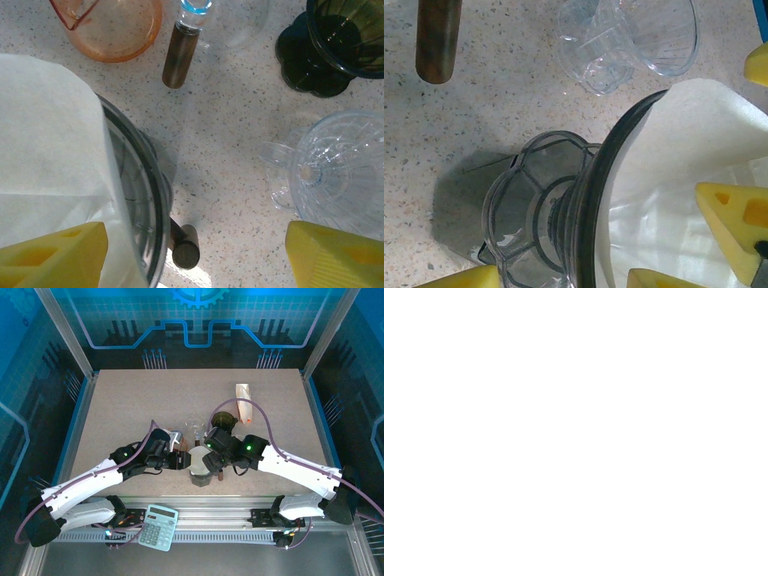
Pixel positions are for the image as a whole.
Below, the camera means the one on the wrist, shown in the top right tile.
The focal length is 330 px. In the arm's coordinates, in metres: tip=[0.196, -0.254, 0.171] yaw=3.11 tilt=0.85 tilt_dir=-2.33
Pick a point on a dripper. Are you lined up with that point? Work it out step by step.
Dripper: at (532, 239)
Going straight down, the gripper lands at: (562, 285)
Gap right in the image ≈ 0.026 m (measured in the arm's xy plane; from this camera angle, the point appears left of the landing spot)
Gap up in the image ≈ 0.006 m
Image right, in the arm's axes = (cos(yaw), sin(yaw)) = (cos(3.11), sin(3.11)) = (-1.000, 0.032)
Image up, in the arm's axes = (-sin(yaw), cos(yaw)) = (-0.032, -1.000)
Move = gap right * image right + gap up * image up = 0.026 * (-1.000, 0.032) + 0.006 * (-0.032, -1.000) = (-0.026, -0.005) m
Goal = tip + move = (0.196, -0.254) + (-0.026, -0.005) = (0.170, -0.259) m
Length of the move = sqrt((-0.026)^2 + (-0.005)^2) = 0.026 m
Lined up (within 0.02 m)? 0.026 >= 0.02, so no
